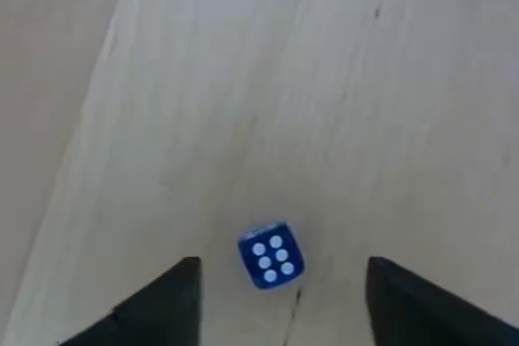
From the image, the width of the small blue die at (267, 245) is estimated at 1.5cm.
